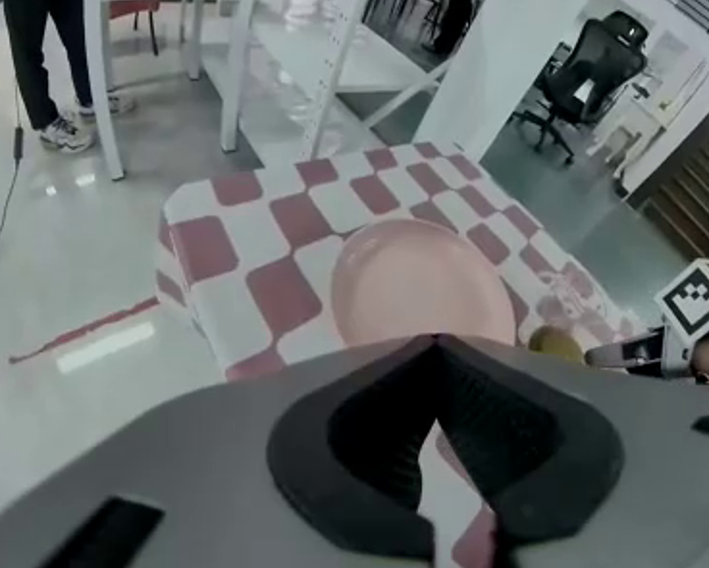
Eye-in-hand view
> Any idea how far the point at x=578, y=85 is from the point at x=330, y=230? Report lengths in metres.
I'd say 2.030 metres.
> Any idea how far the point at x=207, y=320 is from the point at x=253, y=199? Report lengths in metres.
I'd say 0.173 metres.
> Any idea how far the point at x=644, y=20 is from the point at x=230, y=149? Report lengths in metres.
I'd say 6.576 metres.
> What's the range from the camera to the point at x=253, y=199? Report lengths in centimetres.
About 39.0 centimetres.
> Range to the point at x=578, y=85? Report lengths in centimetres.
About 120.1 centimetres from the camera.
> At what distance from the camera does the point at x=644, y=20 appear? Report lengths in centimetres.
Around 193.2 centimetres.
